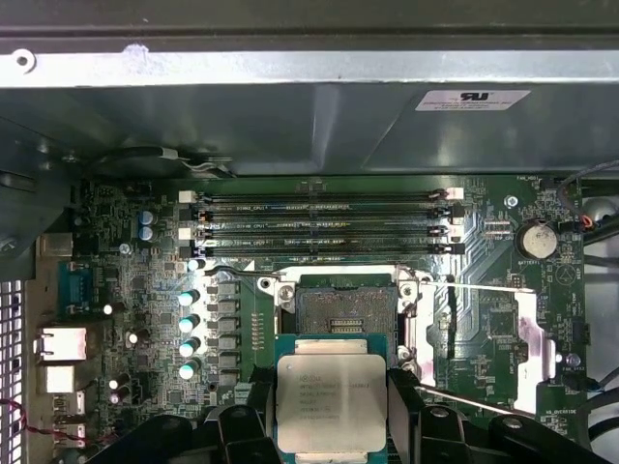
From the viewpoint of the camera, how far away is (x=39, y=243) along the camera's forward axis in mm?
198

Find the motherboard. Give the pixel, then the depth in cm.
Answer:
[127,280], 22.6 cm

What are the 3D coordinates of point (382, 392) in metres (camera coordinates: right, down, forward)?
(0.029, 0.060, 0.148)

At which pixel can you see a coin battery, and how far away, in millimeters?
(534, 241), 221 millimeters

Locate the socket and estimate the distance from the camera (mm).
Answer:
(347, 309), 222 mm

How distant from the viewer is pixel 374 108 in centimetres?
12.2

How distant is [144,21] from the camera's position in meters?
0.076

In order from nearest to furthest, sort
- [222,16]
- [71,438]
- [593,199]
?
1. [222,16]
2. [71,438]
3. [593,199]

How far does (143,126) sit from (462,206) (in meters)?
0.164

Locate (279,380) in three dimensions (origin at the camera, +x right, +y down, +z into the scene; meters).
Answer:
(-0.011, 0.056, 0.150)

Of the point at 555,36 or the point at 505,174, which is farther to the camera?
the point at 505,174

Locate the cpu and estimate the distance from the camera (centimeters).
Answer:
[331, 398], 14.9 centimeters

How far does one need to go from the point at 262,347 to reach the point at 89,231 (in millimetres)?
123

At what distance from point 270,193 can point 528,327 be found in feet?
0.491

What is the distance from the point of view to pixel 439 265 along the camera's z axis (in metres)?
0.226

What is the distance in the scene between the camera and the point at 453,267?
0.743ft

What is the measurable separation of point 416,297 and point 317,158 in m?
0.098

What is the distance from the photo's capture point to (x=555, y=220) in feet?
0.746

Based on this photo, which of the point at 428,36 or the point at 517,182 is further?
the point at 517,182

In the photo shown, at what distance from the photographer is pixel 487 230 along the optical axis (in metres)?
0.227

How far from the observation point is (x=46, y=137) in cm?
14.8
